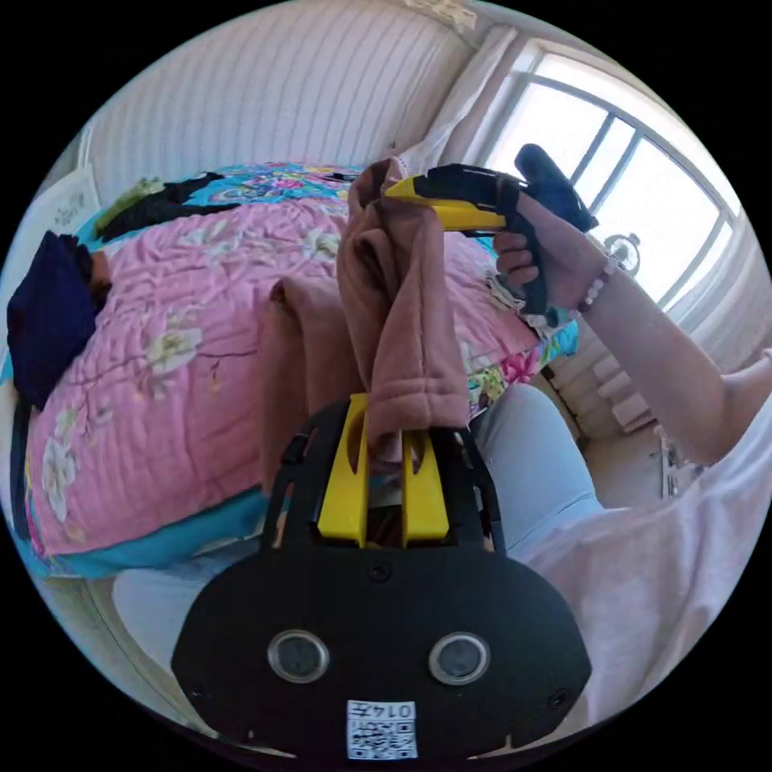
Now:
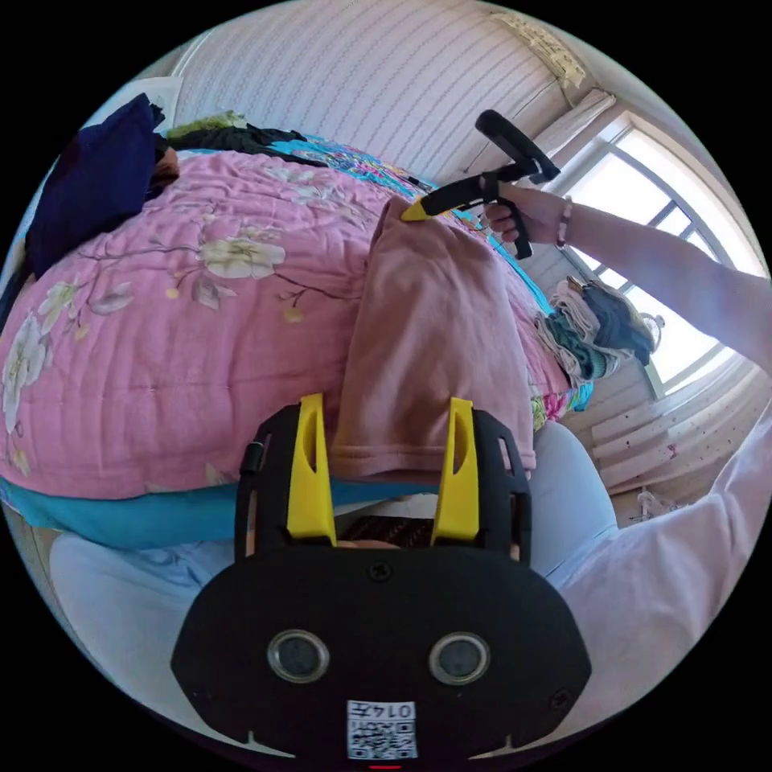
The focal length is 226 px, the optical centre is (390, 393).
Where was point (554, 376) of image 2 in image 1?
[512, 336]
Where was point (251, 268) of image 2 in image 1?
[180, 357]
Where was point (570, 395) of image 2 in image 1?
[542, 347]
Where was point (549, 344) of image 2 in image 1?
[506, 301]
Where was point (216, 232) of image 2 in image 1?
[151, 333]
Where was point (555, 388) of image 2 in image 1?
[514, 348]
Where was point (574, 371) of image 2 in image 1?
[538, 322]
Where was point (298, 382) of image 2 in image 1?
[227, 435]
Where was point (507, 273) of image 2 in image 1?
[452, 239]
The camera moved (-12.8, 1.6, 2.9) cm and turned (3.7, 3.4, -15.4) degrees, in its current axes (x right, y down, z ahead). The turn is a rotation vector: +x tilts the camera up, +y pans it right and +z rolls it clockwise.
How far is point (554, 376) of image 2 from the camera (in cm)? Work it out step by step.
Match in image 1: (512, 336)
Lens distortion: too large to triangulate
Estimated depth ≈ 49.2 cm
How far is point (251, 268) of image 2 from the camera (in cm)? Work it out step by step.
Match in image 1: (180, 357)
Lens distortion: too large to triangulate
Estimated depth ≈ 18.1 cm
